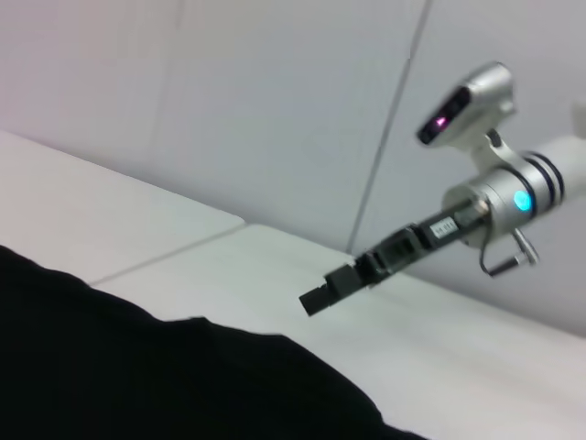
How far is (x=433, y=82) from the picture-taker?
2.696 ft

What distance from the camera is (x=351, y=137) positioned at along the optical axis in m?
0.872

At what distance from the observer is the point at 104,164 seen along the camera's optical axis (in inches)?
39.61

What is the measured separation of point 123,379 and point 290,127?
0.573 meters

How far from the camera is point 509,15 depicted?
0.778 meters

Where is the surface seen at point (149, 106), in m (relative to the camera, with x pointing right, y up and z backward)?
(-0.235, 0.200, -0.961)

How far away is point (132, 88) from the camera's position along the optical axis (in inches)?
37.87

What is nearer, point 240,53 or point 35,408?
point 35,408

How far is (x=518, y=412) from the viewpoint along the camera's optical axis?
20.51 inches

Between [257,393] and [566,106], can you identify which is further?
[566,106]

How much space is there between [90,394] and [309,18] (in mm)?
663

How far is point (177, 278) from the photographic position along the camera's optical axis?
24.48 inches

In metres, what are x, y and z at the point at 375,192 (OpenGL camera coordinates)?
(0.140, 0.049, -0.877)

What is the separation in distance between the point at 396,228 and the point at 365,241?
5.3 cm

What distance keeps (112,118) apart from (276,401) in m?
0.716

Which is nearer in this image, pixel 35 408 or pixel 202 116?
pixel 35 408

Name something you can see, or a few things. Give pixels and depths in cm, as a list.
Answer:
- shirt [138, 386]: 40.0 cm

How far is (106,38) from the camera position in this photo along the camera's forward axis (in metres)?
0.956
